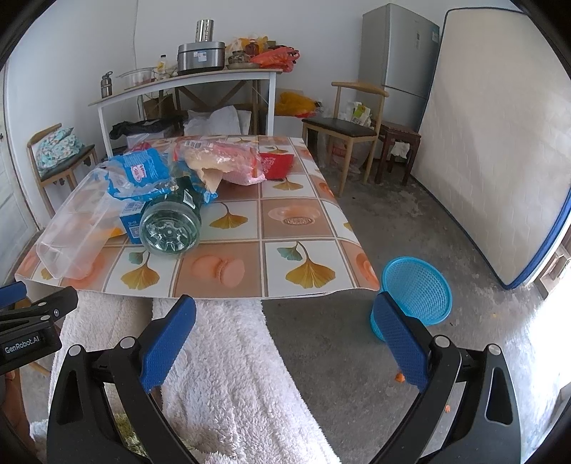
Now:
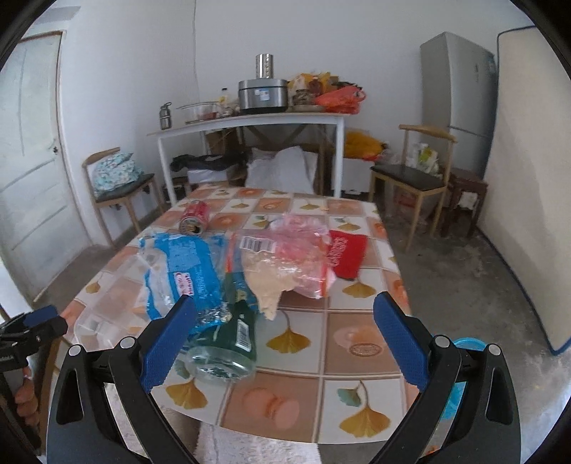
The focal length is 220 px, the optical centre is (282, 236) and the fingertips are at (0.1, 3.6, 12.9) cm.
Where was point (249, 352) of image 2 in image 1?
[194, 210]
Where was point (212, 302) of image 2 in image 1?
[162, 178]
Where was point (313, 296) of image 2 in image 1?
[246, 182]
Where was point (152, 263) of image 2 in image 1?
[110, 169]
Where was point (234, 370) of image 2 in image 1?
[182, 223]
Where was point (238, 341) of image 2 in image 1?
[185, 200]
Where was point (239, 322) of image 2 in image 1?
[185, 191]
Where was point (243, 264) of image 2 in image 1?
[187, 156]
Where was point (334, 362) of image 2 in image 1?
[271, 230]
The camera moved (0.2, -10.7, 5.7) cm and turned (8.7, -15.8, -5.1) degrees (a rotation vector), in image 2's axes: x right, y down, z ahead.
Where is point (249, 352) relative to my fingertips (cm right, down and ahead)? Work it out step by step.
Same point in image 1: (194, 210)
Lens distortion: too large to triangulate
Estimated depth ≈ 18.2 cm
Right of the camera ≈ -3.1 cm
Down from the camera ≈ 10.8 cm
From the fingertips = (right, down, depth) − fingertips = (-3.1, 10.8, 18.2) − (0.1, 3.6, 12.9) = (-3.2, 7.2, 5.3) cm
Would the fingertips close on that exact spot? no
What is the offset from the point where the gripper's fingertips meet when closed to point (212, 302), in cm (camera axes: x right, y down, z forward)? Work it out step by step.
Same point in image 1: (162, 178)
Lens distortion: too large to triangulate
Estimated depth ≈ 20.6 cm
Right of the camera ≈ -7.0 cm
Down from the camera ≈ 6.6 cm
From the fingertips = (right, down, depth) − fingertips = (-7.0, 6.6, 20.6) − (0.1, 3.6, 12.9) = (-7.1, 3.0, 7.7) cm
Would the fingertips close on that exact spot? no
